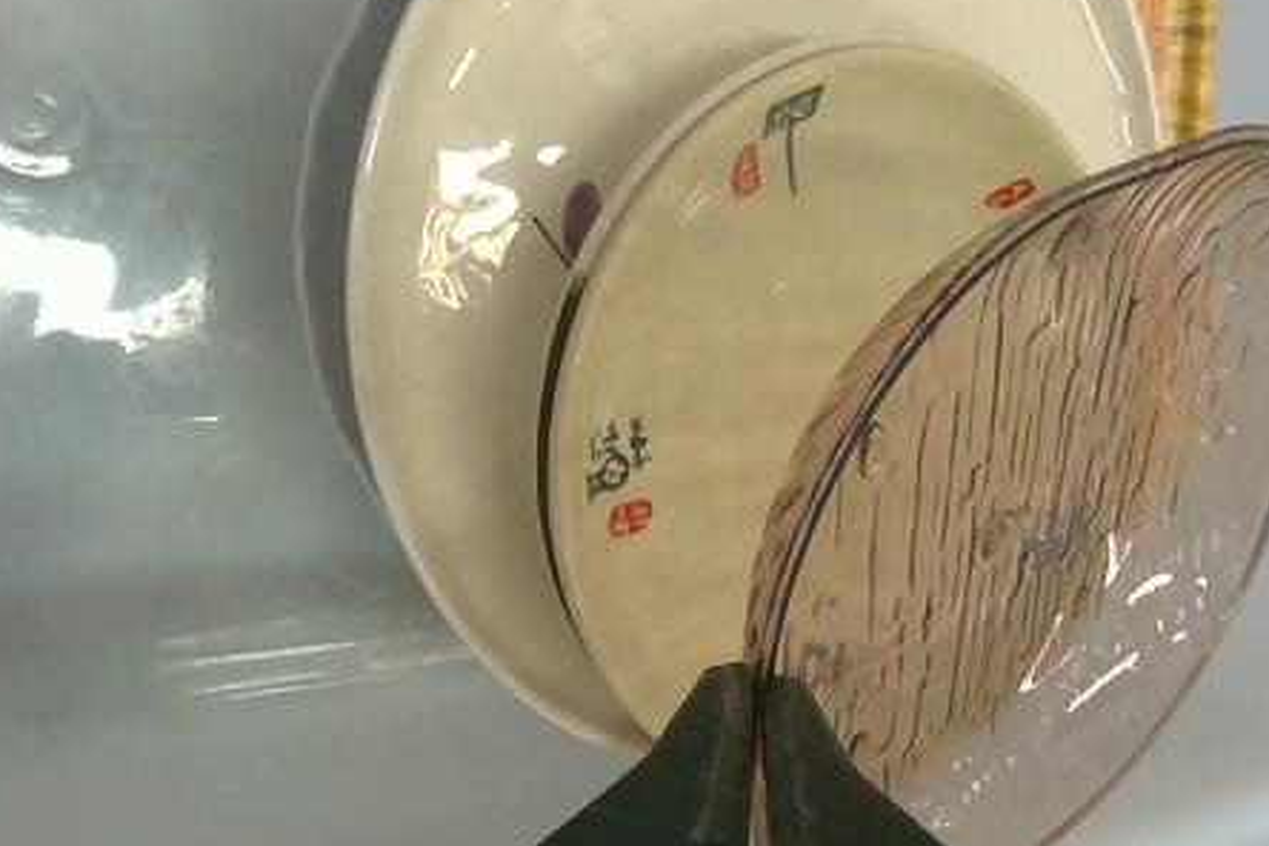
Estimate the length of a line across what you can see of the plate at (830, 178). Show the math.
Physical span ≈ 12.7 cm
Edge pixels: (563, 592), (944, 53)
Apparent span = √((944 - 563)² + (592 - 53)²) = 660 px
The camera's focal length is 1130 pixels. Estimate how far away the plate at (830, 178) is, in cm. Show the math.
Distance from the camera = focal length · physical span / apparent span = 1130 · 12.7 / 660 = 21.7 cm
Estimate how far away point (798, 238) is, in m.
0.22
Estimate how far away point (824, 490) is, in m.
0.14
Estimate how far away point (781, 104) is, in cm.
20.0
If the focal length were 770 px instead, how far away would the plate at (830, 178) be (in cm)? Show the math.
Distance from the camera = focal length · physical span / apparent span = 770 · 12.7 / 660 = 14.8 cm
